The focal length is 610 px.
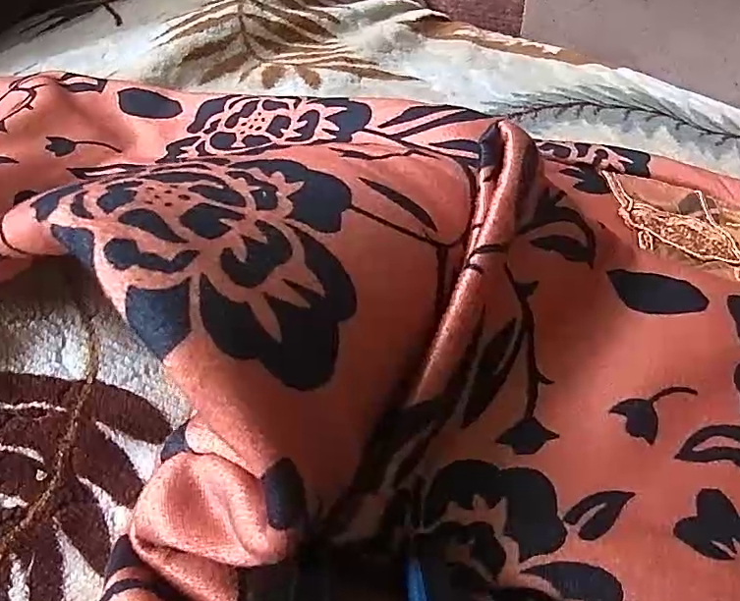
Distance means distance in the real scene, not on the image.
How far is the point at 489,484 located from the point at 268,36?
10.46 inches

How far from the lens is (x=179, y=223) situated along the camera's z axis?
10.5cm

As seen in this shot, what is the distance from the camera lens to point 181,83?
10.24 inches

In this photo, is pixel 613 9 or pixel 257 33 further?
pixel 613 9

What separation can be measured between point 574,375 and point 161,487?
0.104 metres

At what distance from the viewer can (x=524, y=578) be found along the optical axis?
112mm

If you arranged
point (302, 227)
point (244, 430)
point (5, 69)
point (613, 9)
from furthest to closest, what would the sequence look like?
point (613, 9), point (5, 69), point (302, 227), point (244, 430)

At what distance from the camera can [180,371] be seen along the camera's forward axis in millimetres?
92

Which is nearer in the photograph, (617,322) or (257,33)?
(617,322)

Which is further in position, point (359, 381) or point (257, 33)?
point (257, 33)

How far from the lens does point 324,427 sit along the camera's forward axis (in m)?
0.102

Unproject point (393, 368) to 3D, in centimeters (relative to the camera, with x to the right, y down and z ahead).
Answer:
(0.5, 1.3, 11.6)

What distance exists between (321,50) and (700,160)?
0.658ft

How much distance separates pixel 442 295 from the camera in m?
0.129

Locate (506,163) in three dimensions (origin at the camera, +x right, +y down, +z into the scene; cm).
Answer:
(3.6, -3.7, 15.4)

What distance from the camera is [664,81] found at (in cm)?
38.0

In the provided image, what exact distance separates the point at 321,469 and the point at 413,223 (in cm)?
5.8

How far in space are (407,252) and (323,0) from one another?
11.35 inches

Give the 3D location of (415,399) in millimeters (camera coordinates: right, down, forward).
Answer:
(9, 20, 119)

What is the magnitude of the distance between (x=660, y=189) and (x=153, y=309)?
0.206 meters

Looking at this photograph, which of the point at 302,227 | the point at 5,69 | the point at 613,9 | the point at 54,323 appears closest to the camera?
the point at 302,227

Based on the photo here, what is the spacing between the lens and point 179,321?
3.64 inches

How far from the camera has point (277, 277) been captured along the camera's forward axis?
0.106 m
